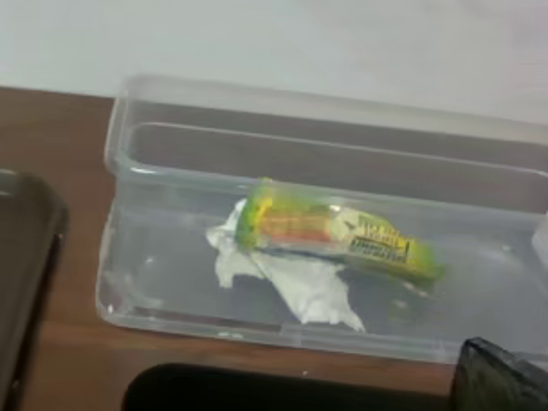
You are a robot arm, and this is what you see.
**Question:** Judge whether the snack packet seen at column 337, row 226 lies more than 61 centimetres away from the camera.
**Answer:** no

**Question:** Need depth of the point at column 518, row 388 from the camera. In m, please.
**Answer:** 0.089 metres

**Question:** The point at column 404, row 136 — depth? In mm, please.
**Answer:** 423 millimetres

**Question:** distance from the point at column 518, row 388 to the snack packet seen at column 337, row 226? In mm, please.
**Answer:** 282 millimetres

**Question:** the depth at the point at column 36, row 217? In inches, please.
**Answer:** 15.4 inches

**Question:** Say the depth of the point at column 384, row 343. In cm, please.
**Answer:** 36.2 centimetres

